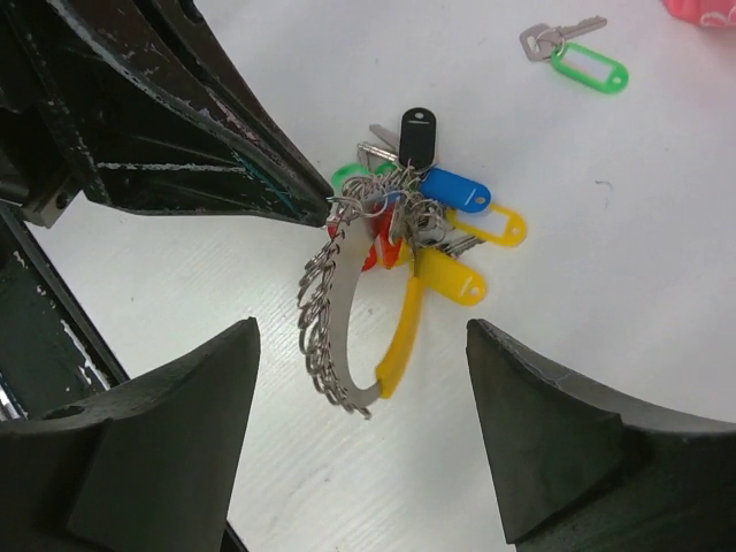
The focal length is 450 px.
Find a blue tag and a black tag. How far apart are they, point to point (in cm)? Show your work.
Blue tag: at (453, 190), depth: about 27.0 cm
Black tag: at (418, 121), depth: about 28.9 cm
Gap across the image: about 5.2 cm
Depth gap = 28.9 - 27.0 = 1.9 cm
Total distance = sqrt(gap across the image^2 + depth gap^2) = sqrt(5.2^2 + 1.9^2) = 5.5 cm
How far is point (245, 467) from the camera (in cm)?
27.5
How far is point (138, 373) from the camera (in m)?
0.30
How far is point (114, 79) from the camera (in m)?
0.13
